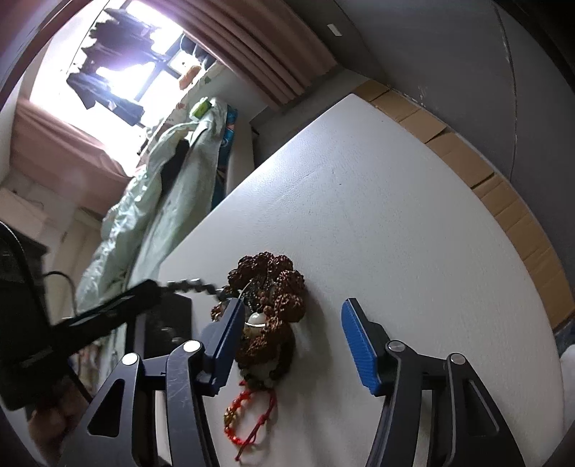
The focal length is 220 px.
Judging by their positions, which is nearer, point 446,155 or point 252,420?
point 252,420

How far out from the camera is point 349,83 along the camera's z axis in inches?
41.02

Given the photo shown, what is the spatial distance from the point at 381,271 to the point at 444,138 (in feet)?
2.405

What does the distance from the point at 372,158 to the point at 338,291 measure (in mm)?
101

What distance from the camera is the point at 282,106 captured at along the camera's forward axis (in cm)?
136.4

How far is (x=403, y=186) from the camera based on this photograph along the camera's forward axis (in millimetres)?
124

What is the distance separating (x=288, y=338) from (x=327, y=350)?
0.028 metres

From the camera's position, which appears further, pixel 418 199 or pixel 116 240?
pixel 116 240

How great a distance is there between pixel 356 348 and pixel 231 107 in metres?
1.612

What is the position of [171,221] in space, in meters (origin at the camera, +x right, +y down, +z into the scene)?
(-0.301, -0.067, 0.502)

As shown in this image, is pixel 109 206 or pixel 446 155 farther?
pixel 109 206

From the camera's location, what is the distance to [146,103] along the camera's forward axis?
178.9 cm

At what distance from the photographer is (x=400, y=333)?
0.095 metres

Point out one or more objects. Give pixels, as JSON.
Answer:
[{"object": "held strand", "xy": [191, 286]}, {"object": "red cord bracelet", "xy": [248, 417]}]

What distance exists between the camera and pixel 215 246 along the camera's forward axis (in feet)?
0.847

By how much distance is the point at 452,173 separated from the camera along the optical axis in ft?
0.331

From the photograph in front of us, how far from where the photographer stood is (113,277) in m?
0.735

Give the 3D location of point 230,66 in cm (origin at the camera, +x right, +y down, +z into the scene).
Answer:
(-37.9, -115.5, 102.1)
